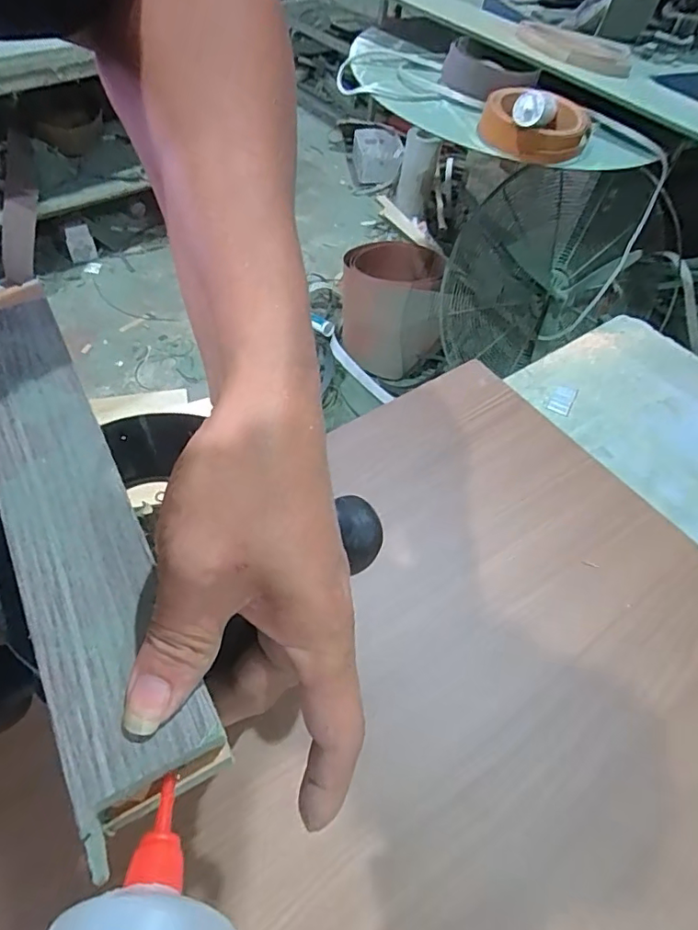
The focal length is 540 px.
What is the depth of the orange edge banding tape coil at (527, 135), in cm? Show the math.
Edges: (477, 125), (592, 125)
Actual size ~ 21.8 cm
Size in the image = 592 - 477 = 115 px
Depth = focal length * actual size / size in the image = 540 * 21.8 / 115 = 102.4 cm
